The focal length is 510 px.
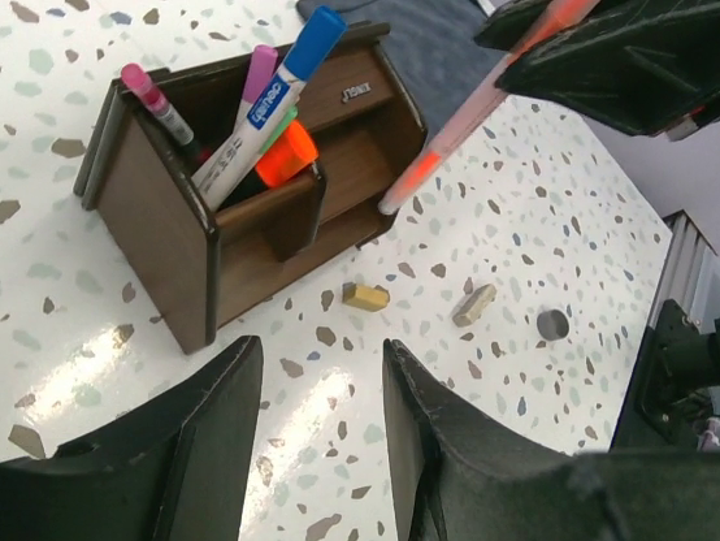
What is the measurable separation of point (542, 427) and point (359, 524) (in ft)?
0.75

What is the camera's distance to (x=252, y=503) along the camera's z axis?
1.120 feet

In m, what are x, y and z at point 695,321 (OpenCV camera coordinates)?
(0.480, 0.073, 0.728)

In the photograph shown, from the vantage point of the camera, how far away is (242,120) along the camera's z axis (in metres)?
0.25

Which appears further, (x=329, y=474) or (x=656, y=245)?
(x=656, y=245)

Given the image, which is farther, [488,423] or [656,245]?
[656,245]

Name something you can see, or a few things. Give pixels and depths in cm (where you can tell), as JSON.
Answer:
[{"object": "purple-capped pen", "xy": [260, 73]}, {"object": "blue-capped marker", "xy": [295, 59], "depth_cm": 22.7}, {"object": "orange highlighter", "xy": [290, 154], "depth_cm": 27.4}, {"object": "pink-capped pen", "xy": [147, 91], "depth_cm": 21.9}]

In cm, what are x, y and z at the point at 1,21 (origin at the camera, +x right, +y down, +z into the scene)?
(-25.6, -17.8, 35.0)

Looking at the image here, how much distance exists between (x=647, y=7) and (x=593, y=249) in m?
0.56

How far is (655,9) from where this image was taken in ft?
0.48

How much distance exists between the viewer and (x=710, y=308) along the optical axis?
76.7 centimetres

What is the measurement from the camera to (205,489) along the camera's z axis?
86 mm

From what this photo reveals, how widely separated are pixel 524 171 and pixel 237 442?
1.947 feet

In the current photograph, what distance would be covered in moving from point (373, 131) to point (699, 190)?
0.66m

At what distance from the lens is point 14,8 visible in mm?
358

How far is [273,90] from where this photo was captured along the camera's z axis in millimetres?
236

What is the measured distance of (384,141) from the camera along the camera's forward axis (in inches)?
14.82

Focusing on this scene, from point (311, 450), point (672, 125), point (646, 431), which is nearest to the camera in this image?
point (672, 125)
